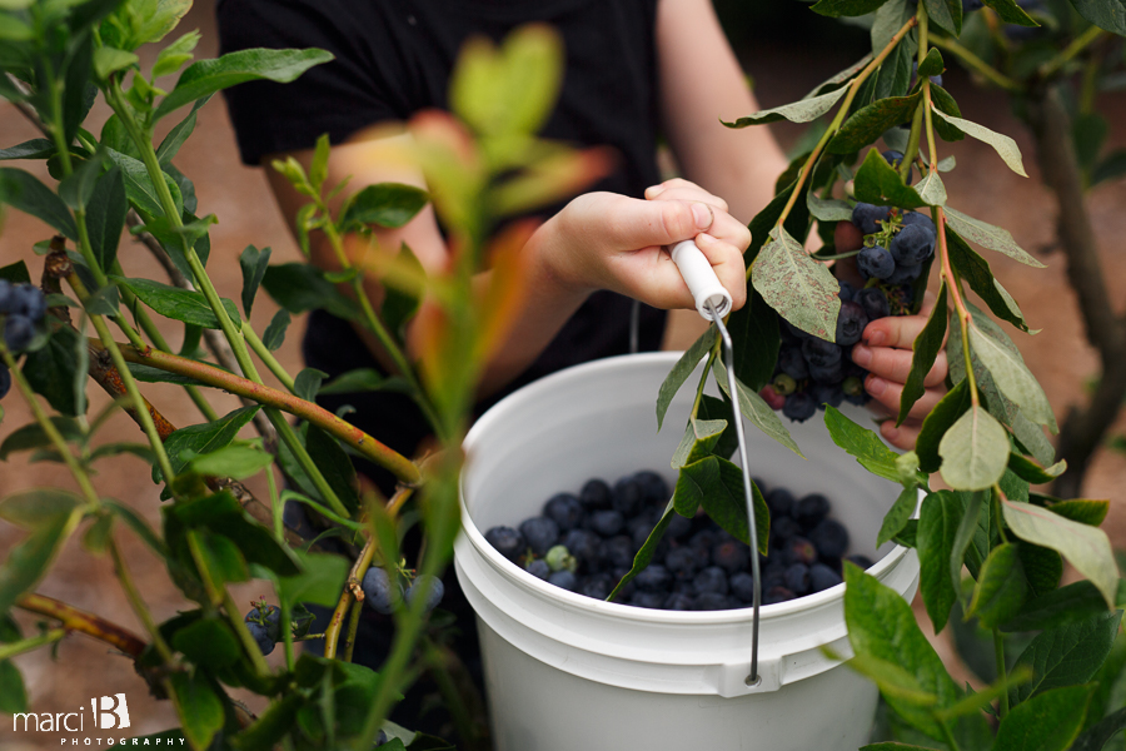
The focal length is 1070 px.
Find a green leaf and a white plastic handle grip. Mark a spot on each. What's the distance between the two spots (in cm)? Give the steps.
Green leaf: at (238, 74), depth ≈ 38.1 cm
White plastic handle grip: at (701, 279), depth ≈ 44.3 cm
Gap across the image ≈ 18.6 cm
Depth gap = 44.3 - 38.1 = 6.2 cm
Straight-line distance = √(gap across the image² + depth gap²) = √(18.6² + 6.2²) = 19.6 cm
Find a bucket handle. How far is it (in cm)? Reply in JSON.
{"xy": [715, 312], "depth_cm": 43.7}
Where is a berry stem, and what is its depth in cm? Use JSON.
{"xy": [840, 119], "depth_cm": 48.4}
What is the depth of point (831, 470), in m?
0.68
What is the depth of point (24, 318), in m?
0.35
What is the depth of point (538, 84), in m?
0.19
